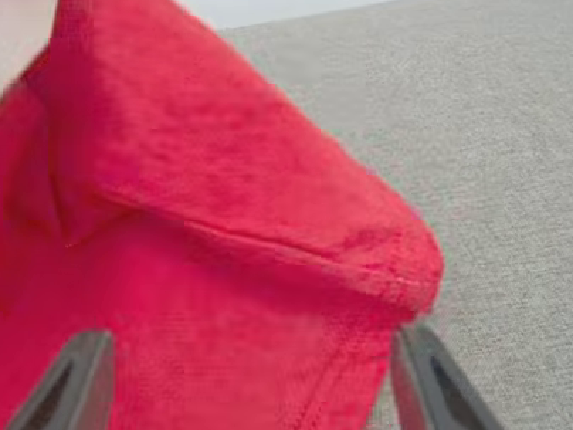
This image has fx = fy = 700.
1. please estimate depth for the spot at (465, 29)
Roughly is fine.
42cm
2. Please determine whether the spot at (314, 92) is closer to the camera than the spot at (525, 209).
No
3. I'd like to know the distance between the spot at (528, 311) and the spot at (562, 209). Roughly is fine.
6cm
4. Let me know the depth of the spot at (562, 209). Roughly is fine.
25cm
5. How far is the spot at (443, 0) from me, looking through this camera? Roughly is fine.
47cm
6. How far away from the viewer does the spot at (511, 403) sit? Roughly is fine.
19cm
7. Depth to the spot at (528, 311), please. Roughly is fine.
22cm
